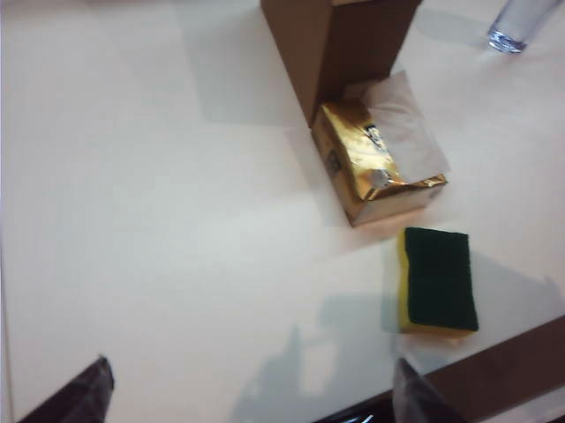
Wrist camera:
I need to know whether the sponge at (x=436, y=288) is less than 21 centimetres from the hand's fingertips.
no
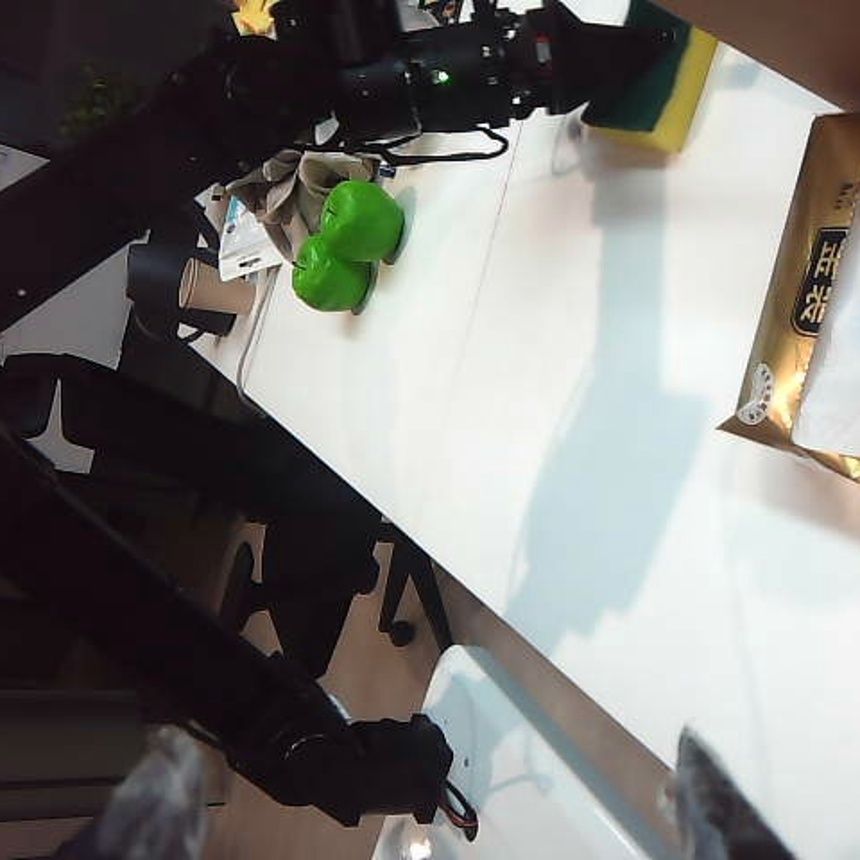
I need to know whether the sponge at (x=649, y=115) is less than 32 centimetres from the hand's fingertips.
no
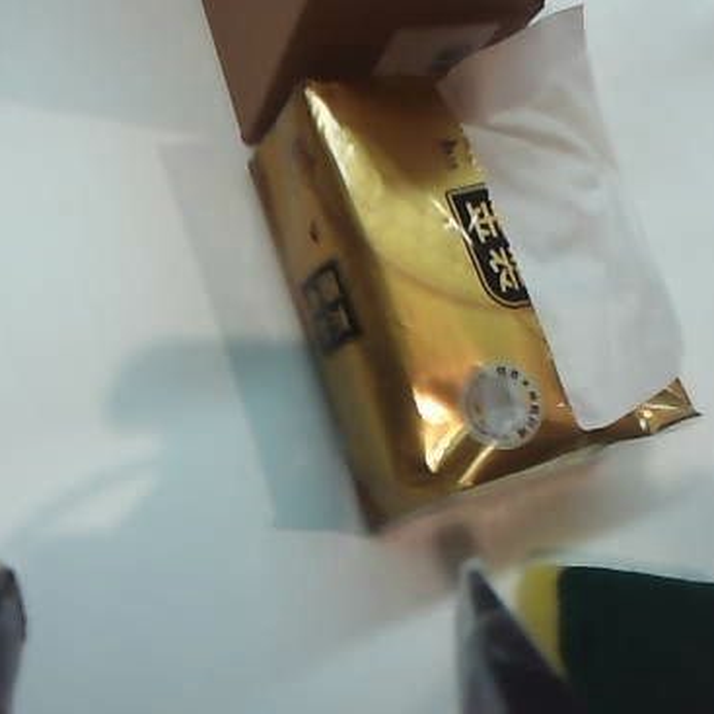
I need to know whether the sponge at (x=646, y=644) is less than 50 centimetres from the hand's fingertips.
yes
